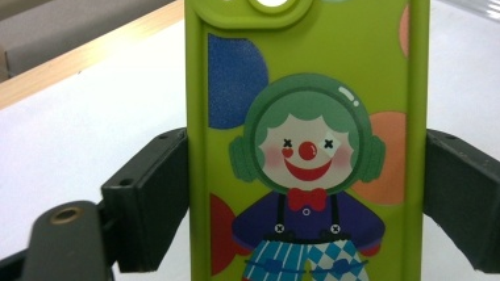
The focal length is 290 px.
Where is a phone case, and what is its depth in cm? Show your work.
Pixel: (307, 34)
Opposite edges: (187, 123), (424, 123)
Size in pixels = 424 - 187 = 237 px
Physical size: about 6.8 cm
Depth = focal length * physical size / size in pixels = 290 * 6.8 / 237 = 8.3 cm
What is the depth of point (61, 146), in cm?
24.5
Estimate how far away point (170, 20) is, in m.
0.378
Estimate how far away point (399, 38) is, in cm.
8.0
